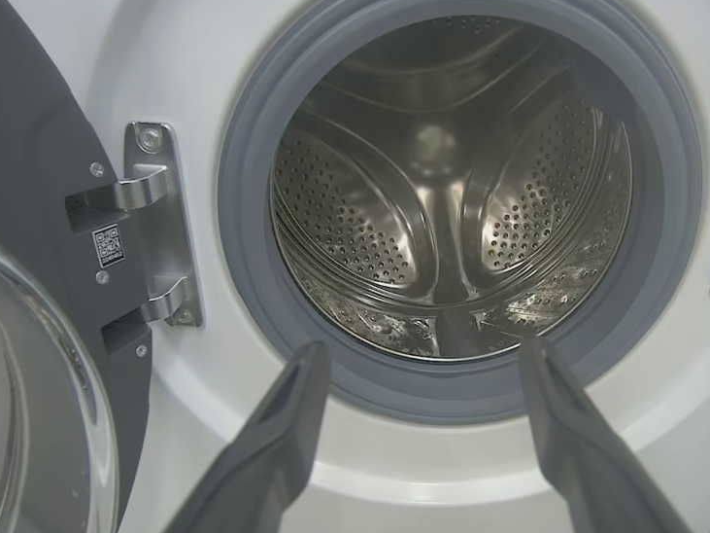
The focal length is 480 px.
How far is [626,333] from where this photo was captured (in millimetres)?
348

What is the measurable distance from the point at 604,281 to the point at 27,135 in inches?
14.33

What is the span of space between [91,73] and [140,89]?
0.024m

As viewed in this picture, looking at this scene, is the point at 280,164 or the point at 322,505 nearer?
the point at 280,164

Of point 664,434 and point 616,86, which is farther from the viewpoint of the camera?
point 664,434

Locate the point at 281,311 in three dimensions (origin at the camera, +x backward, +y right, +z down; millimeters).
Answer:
(-358, -52, 32)

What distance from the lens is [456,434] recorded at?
41.3 cm

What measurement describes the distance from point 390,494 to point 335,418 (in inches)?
3.60

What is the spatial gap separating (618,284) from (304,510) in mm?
327

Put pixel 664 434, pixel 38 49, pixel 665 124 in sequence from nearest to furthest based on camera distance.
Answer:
pixel 38 49, pixel 665 124, pixel 664 434

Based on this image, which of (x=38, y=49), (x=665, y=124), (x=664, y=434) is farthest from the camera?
(x=664, y=434)

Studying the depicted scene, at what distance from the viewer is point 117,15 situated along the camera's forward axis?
270 mm

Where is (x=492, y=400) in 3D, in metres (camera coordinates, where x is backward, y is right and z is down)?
(-0.394, 0.114, 0.113)

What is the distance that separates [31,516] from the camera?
263mm

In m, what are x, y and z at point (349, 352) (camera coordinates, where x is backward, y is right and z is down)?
(-0.399, -0.005, 0.070)

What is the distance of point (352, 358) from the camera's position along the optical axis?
0.400m

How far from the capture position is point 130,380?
0.320 m

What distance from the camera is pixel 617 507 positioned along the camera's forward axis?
0.061 meters

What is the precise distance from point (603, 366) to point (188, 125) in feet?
1.135

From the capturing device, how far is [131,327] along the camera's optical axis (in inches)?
12.71

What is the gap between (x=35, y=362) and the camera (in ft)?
0.800

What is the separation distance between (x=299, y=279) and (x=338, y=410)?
12.2 centimetres

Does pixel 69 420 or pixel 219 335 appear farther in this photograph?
pixel 219 335
